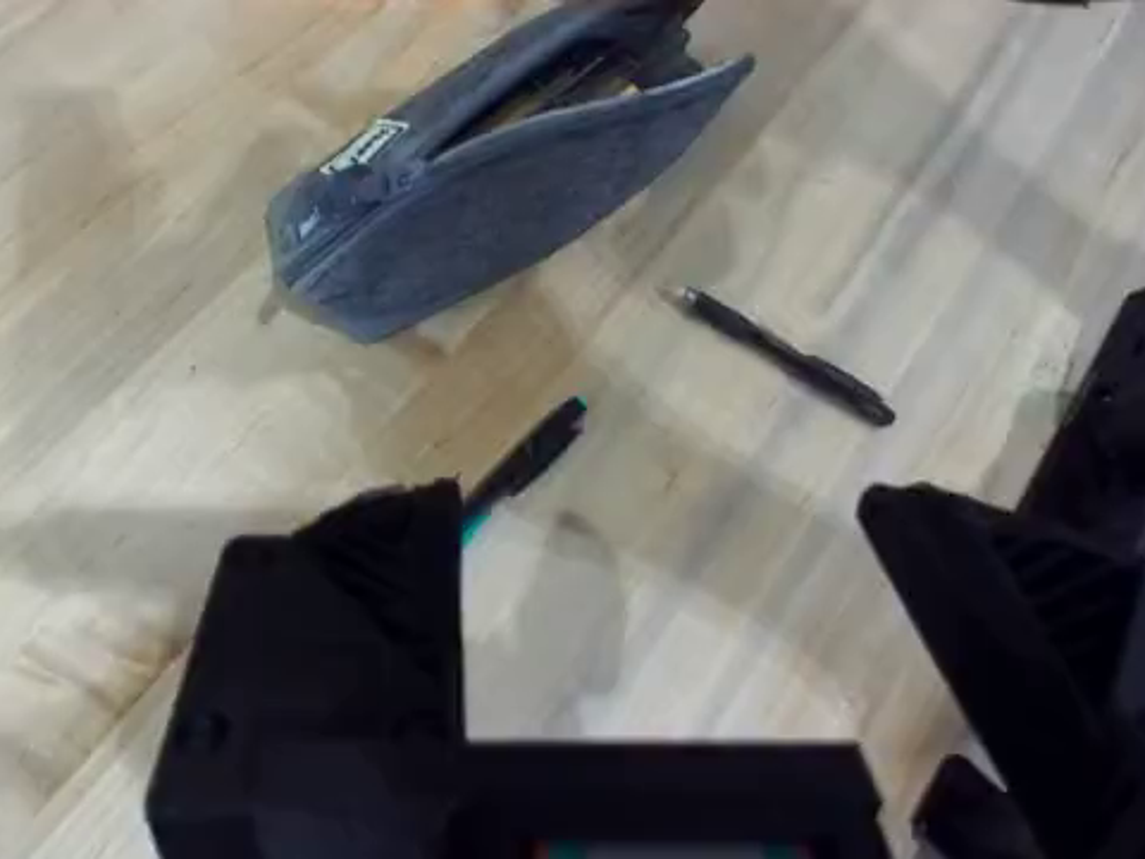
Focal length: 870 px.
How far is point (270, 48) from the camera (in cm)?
40.1
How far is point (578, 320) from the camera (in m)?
0.422
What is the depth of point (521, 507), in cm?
39.4
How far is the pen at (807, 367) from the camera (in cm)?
46.7
